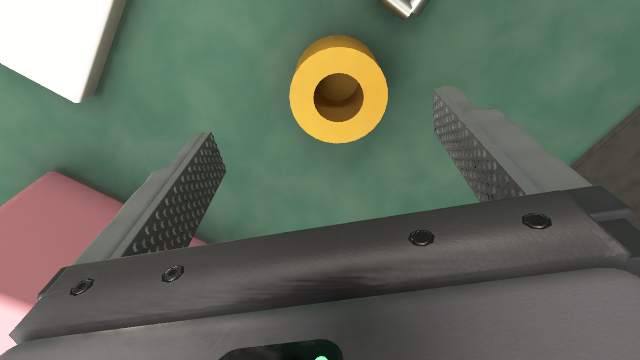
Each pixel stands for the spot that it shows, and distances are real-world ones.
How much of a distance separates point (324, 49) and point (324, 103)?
5.8 cm

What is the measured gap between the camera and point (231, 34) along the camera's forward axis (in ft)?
0.932

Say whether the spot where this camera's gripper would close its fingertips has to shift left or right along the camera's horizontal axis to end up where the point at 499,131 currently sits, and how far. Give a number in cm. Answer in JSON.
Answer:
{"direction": "right", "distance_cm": 5.8}

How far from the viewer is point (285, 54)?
0.291 metres

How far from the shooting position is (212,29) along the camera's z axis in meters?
0.282

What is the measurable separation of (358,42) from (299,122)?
0.252 ft

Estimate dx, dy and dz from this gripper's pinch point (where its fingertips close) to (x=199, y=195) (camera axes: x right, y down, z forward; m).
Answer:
(-0.055, 0.031, -0.025)

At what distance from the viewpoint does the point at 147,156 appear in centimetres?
34.0

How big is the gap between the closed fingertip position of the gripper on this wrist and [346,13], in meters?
0.138

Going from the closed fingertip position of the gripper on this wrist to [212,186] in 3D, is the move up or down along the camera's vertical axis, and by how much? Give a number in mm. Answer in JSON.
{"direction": "down", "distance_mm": 27}

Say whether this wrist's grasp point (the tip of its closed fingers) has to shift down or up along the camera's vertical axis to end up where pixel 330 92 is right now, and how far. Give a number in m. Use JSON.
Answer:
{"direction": "up", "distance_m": 0.050}

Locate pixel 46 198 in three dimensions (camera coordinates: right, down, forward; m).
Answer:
(-0.239, 0.016, 0.316)

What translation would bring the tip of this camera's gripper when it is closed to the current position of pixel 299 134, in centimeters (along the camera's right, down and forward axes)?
(-2.0, -1.7, 14.1)

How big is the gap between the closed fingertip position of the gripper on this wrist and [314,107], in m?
0.082

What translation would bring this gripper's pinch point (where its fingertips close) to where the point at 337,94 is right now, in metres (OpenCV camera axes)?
(0.013, -0.048, 0.122)

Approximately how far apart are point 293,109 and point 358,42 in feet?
0.241

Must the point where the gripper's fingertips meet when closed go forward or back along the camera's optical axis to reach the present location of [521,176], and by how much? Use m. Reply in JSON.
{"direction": "back", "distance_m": 0.087}

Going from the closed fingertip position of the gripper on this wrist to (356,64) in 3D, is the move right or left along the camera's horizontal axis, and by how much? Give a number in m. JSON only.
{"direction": "right", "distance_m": 0.023}

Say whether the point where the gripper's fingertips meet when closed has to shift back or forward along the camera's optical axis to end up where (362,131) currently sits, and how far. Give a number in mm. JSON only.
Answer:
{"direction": "forward", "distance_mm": 85}

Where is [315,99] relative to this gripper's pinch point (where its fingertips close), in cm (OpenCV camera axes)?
(-0.5, -3.7, 9.0)
